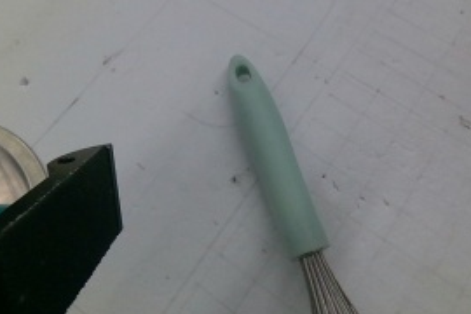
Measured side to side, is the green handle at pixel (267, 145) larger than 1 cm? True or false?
True.
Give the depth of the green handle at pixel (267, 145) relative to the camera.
8.2 in.
